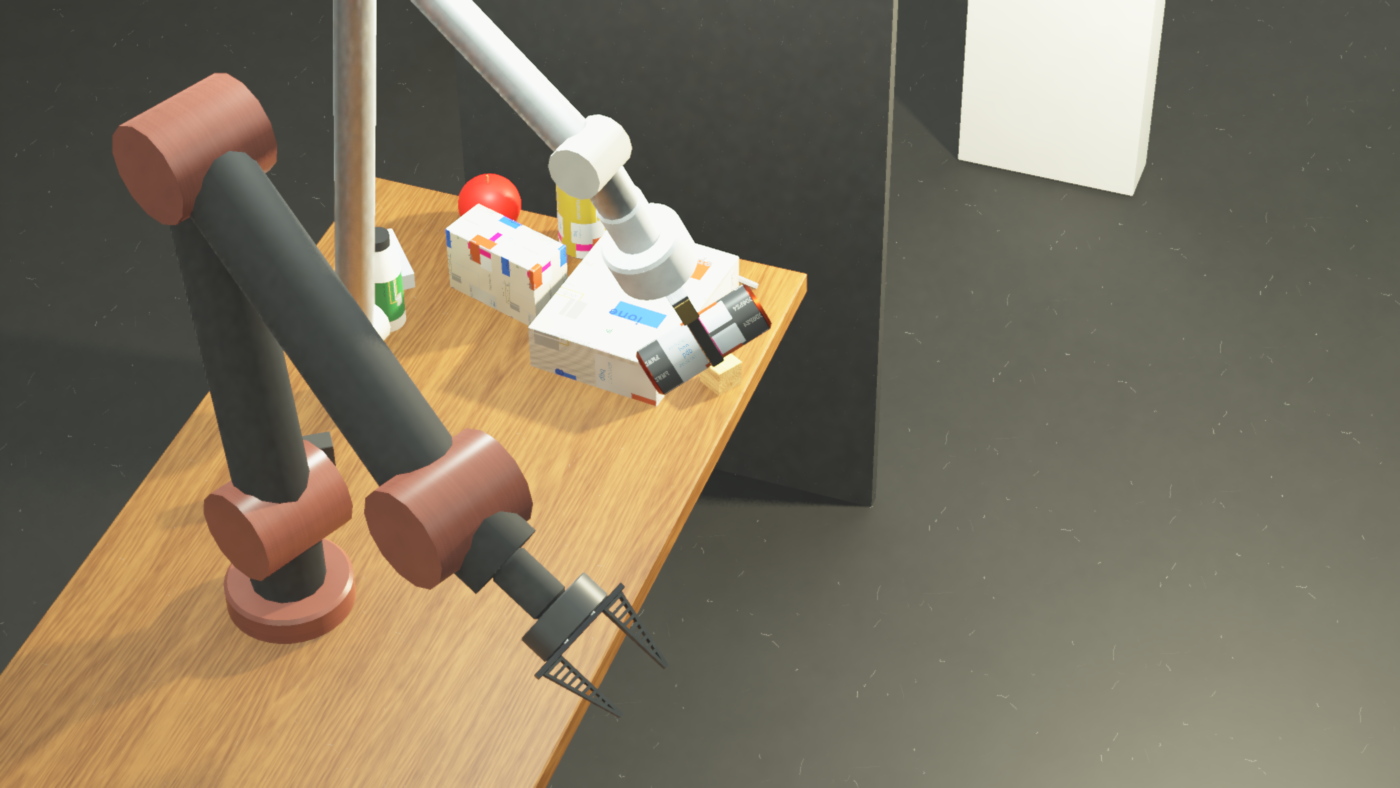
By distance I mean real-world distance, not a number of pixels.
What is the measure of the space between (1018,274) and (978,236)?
0.108 meters

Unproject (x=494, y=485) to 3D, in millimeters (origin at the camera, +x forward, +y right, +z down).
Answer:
(2512, -180, 80)

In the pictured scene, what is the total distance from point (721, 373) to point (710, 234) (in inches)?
24.20

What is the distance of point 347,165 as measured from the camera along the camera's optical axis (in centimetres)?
294.2

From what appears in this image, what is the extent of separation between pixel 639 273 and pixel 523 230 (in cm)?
59.1

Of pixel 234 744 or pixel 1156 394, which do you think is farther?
pixel 1156 394

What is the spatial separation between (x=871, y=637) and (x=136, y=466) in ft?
3.555

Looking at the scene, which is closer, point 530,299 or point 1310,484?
point 530,299

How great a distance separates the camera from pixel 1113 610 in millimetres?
3837

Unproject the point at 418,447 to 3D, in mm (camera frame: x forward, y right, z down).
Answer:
(2515, -247, 47)

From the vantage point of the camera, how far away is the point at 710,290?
10.654ft

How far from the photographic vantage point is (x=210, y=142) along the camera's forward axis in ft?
8.453

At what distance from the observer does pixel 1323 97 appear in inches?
184.82

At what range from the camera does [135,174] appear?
8.556 ft

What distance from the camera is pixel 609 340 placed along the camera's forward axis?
3.184 m

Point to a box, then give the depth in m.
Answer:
(504,263), 3.255 m

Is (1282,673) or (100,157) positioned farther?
(100,157)

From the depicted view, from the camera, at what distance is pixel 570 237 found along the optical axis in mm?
3361
